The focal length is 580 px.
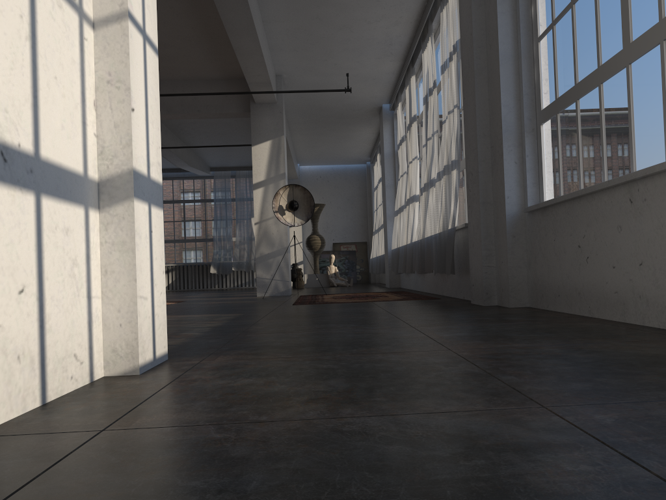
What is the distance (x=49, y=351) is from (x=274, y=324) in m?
2.51

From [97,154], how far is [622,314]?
2.98m

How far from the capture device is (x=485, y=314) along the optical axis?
4.41m

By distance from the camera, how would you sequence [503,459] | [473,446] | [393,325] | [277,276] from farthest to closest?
1. [277,276]
2. [393,325]
3. [473,446]
4. [503,459]

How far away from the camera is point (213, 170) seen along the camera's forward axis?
61.8 feet

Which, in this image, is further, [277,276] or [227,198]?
[227,198]

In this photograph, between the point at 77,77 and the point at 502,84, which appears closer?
the point at 77,77

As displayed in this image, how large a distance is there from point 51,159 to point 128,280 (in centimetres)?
56

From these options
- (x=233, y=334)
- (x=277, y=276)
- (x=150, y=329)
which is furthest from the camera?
(x=277, y=276)

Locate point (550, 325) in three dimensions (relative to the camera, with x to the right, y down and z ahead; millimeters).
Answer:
(1149, 376, 3428)

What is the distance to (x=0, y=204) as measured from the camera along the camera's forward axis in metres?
1.55

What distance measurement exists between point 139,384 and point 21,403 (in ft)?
1.43

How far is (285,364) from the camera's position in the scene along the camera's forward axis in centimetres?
234

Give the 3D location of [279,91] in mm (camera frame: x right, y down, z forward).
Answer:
(-1268, -2789, 9396)

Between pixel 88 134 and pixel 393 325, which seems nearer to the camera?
pixel 88 134

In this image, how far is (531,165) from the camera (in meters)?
5.02

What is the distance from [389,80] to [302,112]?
269 cm

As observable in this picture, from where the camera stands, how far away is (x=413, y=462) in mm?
1084

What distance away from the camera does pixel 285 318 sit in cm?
481

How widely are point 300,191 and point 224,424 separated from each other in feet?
28.5

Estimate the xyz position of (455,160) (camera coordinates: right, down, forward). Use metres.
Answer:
(1.11, -1.16, 6.55)

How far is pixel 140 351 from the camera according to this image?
7.35 feet

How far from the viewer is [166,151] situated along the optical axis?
14.0 metres
